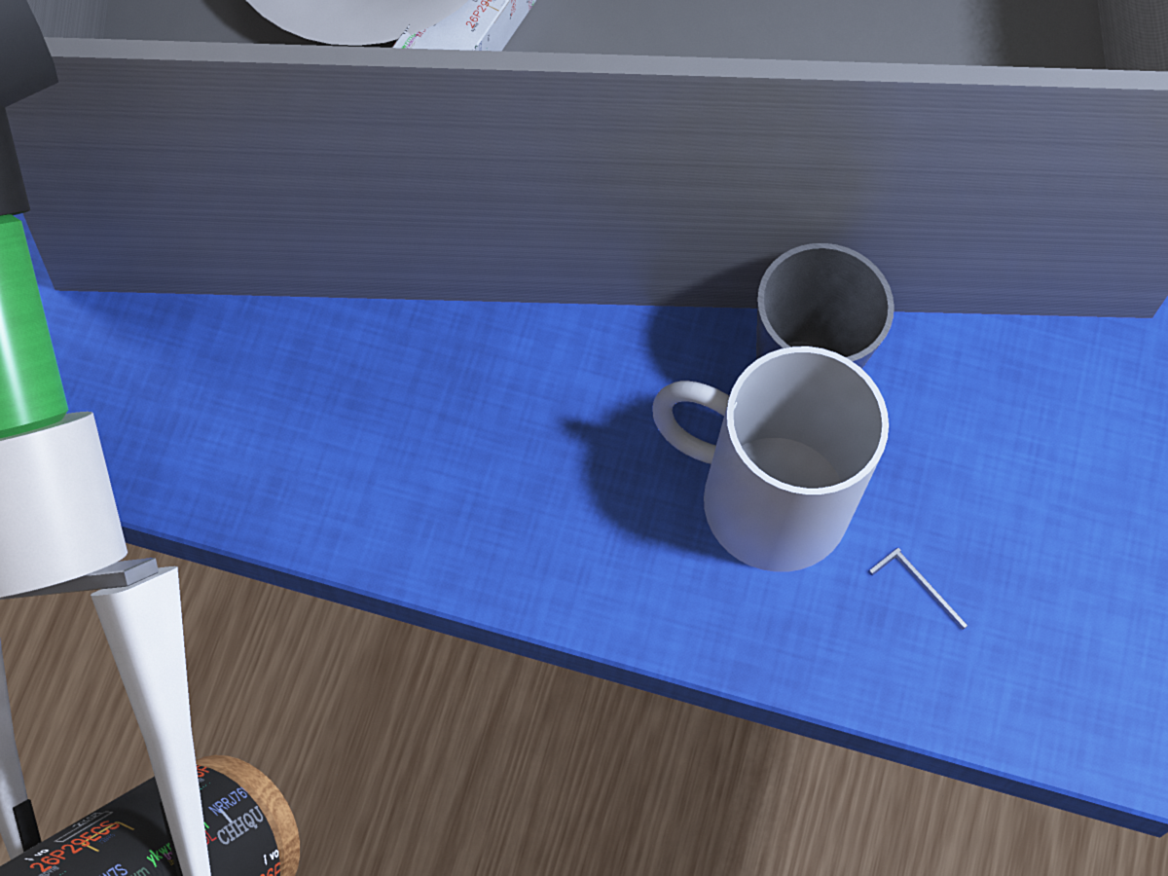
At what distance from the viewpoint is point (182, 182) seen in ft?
3.143

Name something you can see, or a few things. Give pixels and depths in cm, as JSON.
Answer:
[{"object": "mug", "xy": [795, 443], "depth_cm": 104.1}]

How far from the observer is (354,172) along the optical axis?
949mm

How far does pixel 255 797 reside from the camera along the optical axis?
0.784m

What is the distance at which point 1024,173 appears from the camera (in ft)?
3.110

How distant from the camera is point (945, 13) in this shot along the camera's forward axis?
3.802ft

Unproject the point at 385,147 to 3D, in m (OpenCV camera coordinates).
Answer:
(-0.094, -0.137, 0.928)

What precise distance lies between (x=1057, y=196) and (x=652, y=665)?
0.307 metres

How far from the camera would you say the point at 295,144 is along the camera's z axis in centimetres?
92.6

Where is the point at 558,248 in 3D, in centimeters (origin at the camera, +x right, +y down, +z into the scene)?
(-1.3, -9.8, 101.7)

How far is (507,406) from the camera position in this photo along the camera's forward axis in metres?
1.046

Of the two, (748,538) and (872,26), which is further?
(872,26)

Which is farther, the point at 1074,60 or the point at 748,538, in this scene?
the point at 1074,60

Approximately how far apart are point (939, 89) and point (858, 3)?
11.57 inches

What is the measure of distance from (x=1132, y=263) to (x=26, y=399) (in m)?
0.591

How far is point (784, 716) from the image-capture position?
0.990m

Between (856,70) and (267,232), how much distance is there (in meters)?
0.314

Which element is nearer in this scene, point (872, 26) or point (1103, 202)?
point (1103, 202)
